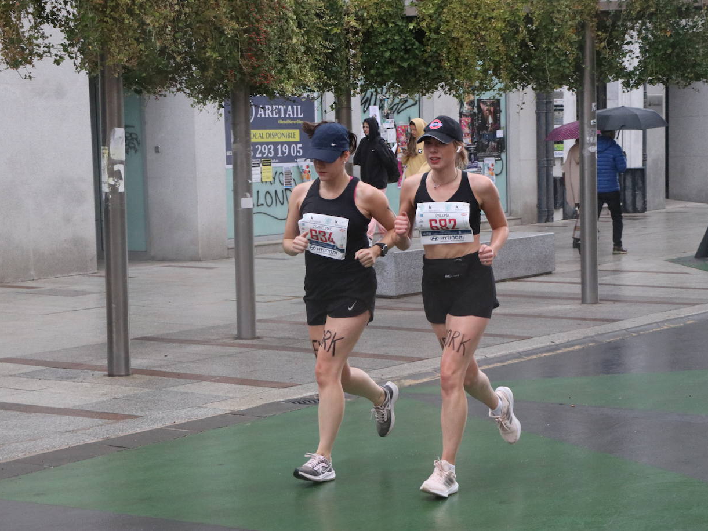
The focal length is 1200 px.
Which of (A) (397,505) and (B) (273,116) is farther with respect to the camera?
(B) (273,116)

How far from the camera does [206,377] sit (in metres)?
8.70

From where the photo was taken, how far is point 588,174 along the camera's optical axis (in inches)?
485

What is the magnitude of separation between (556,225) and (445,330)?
18396mm

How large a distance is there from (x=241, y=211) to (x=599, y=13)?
425 centimetres

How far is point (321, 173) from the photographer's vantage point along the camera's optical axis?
6.00m

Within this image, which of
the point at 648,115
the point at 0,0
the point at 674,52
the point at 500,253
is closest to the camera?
the point at 0,0

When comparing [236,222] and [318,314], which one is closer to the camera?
[318,314]

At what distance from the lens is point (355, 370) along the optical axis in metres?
6.34

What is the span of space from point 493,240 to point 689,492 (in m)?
1.54

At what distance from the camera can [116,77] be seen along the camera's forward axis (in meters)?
8.77

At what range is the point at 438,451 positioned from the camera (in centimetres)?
642

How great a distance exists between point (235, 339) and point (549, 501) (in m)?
5.47

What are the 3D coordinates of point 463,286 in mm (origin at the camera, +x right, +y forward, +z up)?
(533, 5838, -103)

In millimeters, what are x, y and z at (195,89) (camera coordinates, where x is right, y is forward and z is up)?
(-1332, 10029, 1476)

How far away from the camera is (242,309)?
10.5 meters

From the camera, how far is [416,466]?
614cm

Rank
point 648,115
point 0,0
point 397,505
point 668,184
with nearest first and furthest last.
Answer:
point 397,505
point 0,0
point 648,115
point 668,184

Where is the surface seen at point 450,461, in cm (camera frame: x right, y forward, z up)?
(45, 560, -92)

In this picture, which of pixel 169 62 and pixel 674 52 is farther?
pixel 674 52

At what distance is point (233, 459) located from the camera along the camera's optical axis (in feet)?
21.0

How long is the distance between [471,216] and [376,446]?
1503 millimetres

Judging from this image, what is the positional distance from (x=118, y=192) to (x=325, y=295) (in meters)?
3.40
